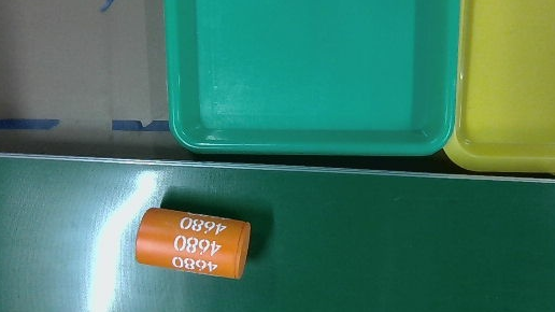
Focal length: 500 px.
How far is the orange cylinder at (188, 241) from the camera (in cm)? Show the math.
Physical size ≈ 8.6 cm
Opposite edges: (138, 233), (246, 251)
Size in the image = √((246 − 138)² + (251 − 233)²) = 109 px
Distance = focal length × physical size ÷ size in the image = 500 × 8.6 ÷ 109 = 39.4 cm
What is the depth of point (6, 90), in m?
0.465
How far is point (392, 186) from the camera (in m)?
0.408
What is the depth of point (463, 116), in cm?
46.4
